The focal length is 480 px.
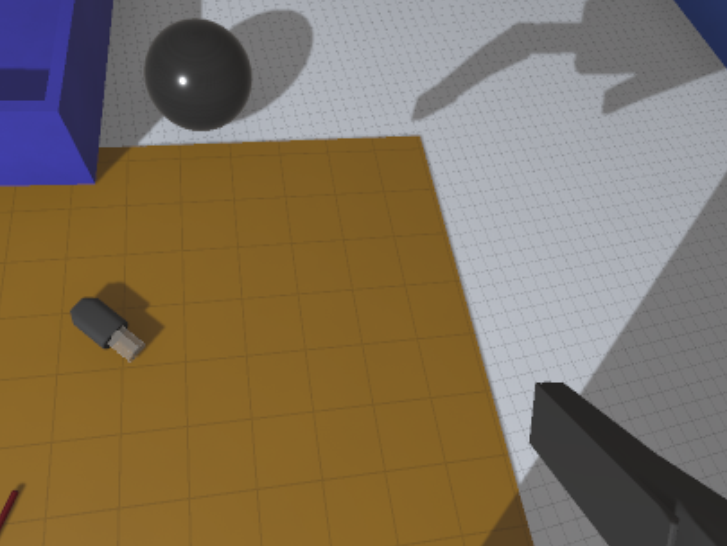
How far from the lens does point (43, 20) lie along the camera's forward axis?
30.7cm

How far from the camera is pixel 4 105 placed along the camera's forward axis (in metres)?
0.209

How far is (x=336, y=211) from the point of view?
1.014 feet

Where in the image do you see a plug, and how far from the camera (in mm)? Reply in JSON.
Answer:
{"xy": [106, 327], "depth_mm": 236}

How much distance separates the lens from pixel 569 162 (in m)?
0.372

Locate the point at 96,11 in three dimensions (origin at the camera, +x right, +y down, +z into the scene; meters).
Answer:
(-0.176, -0.172, 0.284)

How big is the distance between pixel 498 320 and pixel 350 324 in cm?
9.2

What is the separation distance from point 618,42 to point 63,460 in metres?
0.510

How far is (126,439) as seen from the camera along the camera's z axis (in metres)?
0.233

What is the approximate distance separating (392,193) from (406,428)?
14.7cm

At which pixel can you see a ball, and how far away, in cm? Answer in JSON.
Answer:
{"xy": [198, 74], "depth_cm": 25.3}

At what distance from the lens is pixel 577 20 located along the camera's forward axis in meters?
0.436

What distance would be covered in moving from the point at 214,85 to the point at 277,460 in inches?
8.14

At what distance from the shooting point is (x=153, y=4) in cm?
34.1

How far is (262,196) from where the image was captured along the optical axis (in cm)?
30.0

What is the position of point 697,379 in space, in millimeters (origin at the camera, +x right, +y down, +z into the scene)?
(196, 62, 327)
